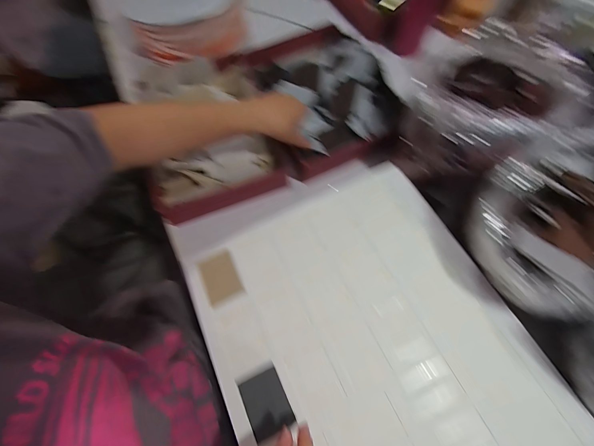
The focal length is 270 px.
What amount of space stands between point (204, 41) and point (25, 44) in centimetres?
77.5

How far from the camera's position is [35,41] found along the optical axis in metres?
0.871

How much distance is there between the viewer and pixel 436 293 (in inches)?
13.43

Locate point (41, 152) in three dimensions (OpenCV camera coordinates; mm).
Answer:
(-228, -63, 244)

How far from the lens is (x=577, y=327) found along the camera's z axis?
29.7 cm

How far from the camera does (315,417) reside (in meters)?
0.315

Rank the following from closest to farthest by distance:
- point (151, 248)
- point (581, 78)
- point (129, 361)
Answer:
1. point (129, 361)
2. point (581, 78)
3. point (151, 248)

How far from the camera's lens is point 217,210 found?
1.535ft

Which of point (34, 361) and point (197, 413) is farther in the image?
point (197, 413)

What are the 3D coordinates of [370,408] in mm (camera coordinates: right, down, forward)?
(83, 211, 309)

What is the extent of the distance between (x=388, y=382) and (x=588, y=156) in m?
0.351

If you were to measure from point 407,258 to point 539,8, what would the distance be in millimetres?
509

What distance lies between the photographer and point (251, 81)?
50.5 cm

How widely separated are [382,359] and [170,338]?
0.904 ft

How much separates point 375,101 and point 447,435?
468mm

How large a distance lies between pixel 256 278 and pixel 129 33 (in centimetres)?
62.2

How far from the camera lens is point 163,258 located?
1.256m

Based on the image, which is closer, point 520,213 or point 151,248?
point 520,213

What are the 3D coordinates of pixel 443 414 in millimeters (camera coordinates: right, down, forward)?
(156, 204, 290)

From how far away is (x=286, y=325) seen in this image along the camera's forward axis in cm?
34.8

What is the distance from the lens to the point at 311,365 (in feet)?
1.110

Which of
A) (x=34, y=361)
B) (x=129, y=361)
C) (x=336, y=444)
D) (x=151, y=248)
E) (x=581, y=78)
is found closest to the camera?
(x=34, y=361)

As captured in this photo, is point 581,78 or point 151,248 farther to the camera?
point 151,248
